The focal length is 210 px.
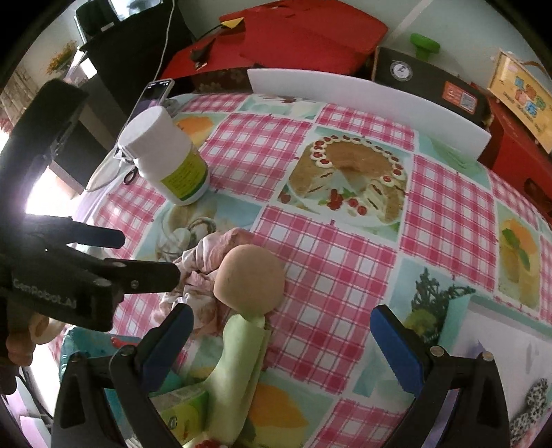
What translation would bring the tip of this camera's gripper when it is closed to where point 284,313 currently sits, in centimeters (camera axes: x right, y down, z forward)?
(0.3, 1.6, 2.3)

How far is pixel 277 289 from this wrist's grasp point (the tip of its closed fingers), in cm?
1.8

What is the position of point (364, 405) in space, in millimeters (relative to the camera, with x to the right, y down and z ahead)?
(63, 121, 114)

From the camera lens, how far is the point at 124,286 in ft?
0.267

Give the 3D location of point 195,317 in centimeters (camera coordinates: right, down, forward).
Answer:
(-6.1, 5.5, 13.9)

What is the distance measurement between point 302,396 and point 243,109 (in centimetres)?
33.6

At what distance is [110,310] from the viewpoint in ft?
0.203

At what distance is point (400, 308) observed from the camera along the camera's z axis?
0.139 meters

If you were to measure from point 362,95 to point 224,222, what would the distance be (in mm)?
258

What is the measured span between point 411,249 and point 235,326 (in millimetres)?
150

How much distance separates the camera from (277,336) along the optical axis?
0.481 feet

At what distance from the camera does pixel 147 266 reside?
0.100m

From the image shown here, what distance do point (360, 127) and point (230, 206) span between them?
17.5 centimetres

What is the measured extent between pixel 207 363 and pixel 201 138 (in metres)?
0.265

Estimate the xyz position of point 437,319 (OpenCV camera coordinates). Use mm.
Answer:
(127, 63, 128)

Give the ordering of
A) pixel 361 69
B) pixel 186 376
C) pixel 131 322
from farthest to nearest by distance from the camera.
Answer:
pixel 361 69
pixel 131 322
pixel 186 376

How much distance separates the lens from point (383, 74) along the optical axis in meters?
0.190

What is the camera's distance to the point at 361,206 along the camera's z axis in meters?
0.176

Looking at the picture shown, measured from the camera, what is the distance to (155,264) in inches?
4.19

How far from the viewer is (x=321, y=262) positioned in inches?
6.46

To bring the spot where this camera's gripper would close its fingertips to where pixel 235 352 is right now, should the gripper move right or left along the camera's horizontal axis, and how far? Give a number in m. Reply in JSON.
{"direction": "left", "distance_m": 0.030}

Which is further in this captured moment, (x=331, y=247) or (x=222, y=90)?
(x=222, y=90)

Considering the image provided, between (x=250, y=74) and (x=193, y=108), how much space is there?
115 millimetres

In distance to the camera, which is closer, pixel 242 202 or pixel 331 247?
pixel 331 247

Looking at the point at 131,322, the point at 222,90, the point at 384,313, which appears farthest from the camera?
the point at 222,90

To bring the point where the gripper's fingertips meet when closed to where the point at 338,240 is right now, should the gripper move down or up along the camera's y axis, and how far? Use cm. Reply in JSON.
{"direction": "up", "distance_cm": 3.9}

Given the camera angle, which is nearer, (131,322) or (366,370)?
(366,370)
